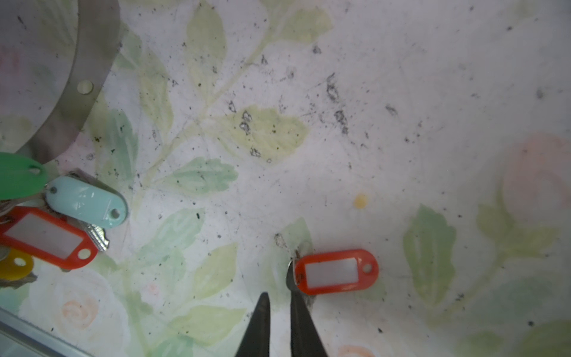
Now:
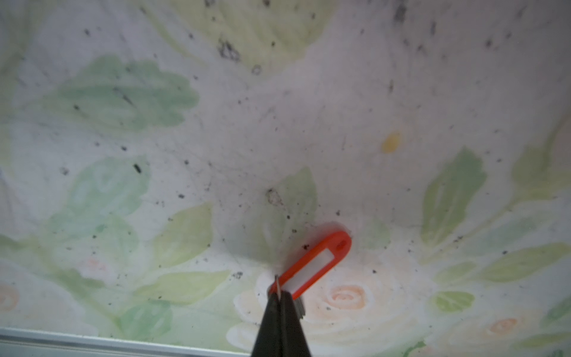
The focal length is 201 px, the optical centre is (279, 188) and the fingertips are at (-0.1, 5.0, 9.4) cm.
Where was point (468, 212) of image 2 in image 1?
[456, 266]
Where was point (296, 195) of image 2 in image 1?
[296, 240]
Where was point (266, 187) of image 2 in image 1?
[274, 232]
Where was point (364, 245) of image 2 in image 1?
[361, 294]
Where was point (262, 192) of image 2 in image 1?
[271, 235]
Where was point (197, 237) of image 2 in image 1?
[224, 272]
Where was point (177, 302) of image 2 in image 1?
[199, 341]
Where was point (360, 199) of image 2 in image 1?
[347, 245]
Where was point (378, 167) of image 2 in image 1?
[355, 219]
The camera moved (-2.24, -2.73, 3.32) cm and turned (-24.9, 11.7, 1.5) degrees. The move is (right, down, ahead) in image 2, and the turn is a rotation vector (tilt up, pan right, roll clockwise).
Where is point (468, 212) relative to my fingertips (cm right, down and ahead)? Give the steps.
Match in image 1: (456, 266)
Lens distortion: small
With the camera's turn undone = (456, 266) rotated by (24.9, -11.7, -1.5) degrees = (387, 168)
Parallax in x = 387 - 468 = -81 px
Pixels from centre = 387 - 279 = 108 px
Depth = (focal length * move right - pixels from centre * move ahead) / parallax = (201 * (-2.24) - 108 * 3.32) / (-81) = (-450.24 - 358.56) / (-81) = -808.8 / (-81) = 10.0 cm
Right of the camera = (x - centre x) * depth / focal length = (468 - 279) * 10.0 / 201 = 9.4 cm
Down from the camera = (y - centre y) * depth / focal length = (212 - 188) * 10.0 / 201 = 1.2 cm
From the fingertips = (right, down, depth) - fingertips = (9.4, 1.2, 10.0) - (-0.1, 5.0, 9.4) = (9.5, -3.8, 0.6) cm
Would closing now pinch that exact spot? no
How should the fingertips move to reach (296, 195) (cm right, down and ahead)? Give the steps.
Match in image 1: (296, 240)
Lens distortion: small, but non-square pixels can throw off triangulation
Depth ≈ 8.8 cm
Right of the camera = (x - centre x) * depth / focal length = (296 - 279) * 8.8 / 201 = 0.7 cm
Down from the camera = (y - centre y) * depth / focal length = (195 - 188) * 8.8 / 201 = 0.3 cm
From the fingertips = (right, down, depth) - fingertips = (0.7, 0.3, 8.8) - (-0.1, 5.0, 9.4) = (0.8, -4.7, -0.6) cm
Would closing now pinch that exact spot? no
